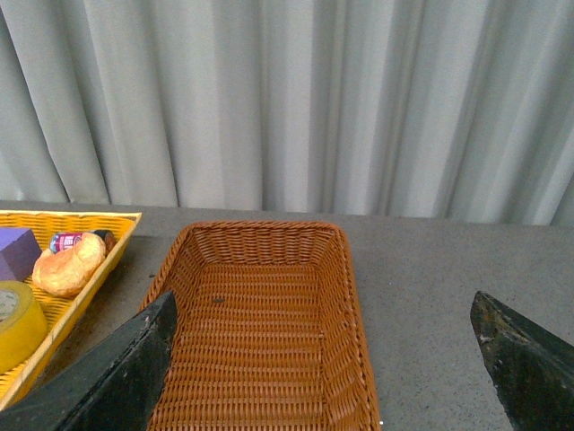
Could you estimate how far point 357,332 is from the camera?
36.2cm

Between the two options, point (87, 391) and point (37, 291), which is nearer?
point (87, 391)

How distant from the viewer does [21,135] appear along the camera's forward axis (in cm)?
64.1

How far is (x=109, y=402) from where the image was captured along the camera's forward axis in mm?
68

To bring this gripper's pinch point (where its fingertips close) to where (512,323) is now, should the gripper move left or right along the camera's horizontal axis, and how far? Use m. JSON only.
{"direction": "right", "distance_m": 0.045}

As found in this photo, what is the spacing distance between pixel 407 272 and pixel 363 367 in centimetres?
25.5

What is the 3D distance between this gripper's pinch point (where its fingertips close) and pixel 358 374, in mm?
255

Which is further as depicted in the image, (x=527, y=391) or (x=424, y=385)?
(x=424, y=385)

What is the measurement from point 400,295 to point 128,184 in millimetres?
531

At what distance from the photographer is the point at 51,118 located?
610 millimetres

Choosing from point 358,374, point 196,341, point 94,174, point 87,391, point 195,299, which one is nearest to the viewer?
point 87,391

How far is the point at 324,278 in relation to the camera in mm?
493

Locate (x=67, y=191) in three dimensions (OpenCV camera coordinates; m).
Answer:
(-0.442, -0.057, 0.712)

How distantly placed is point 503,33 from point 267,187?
1.547ft

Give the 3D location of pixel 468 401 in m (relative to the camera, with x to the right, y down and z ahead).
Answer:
(0.187, 0.187, 0.365)

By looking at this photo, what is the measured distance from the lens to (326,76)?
0.604 meters

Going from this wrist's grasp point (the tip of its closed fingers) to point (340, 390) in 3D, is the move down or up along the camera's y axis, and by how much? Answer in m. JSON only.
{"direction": "down", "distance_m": 0.140}

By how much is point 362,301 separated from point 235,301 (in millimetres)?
173

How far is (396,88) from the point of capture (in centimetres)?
60.9

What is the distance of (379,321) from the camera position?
0.459 m

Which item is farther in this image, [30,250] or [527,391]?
[30,250]

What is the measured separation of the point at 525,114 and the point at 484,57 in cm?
11.4

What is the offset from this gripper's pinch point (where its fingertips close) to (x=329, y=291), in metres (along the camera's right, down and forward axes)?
(0.046, 0.069, 0.358)

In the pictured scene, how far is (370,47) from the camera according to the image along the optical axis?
56.8cm

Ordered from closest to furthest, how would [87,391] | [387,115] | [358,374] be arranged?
[87,391] → [358,374] → [387,115]

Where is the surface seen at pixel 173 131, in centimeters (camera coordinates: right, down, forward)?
(-20.9, -16.2, 65.2)

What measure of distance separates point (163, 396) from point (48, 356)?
5.36 inches
